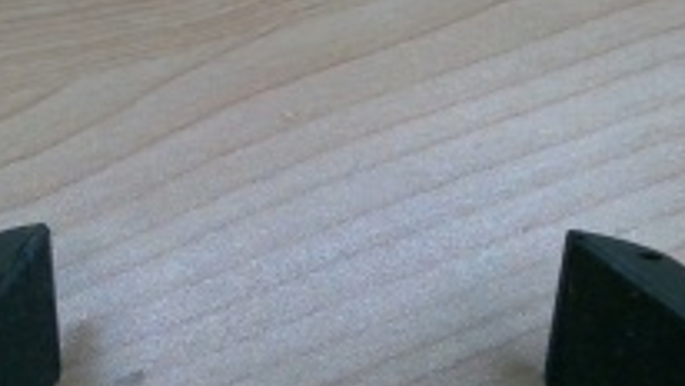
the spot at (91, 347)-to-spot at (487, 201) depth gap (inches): 0.9
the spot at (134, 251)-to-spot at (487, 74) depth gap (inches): 1.1
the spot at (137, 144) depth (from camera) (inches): 4.8
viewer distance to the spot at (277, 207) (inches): 4.7
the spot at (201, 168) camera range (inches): 4.8
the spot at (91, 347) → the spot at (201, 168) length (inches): 1.4
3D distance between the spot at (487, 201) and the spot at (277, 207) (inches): 1.4
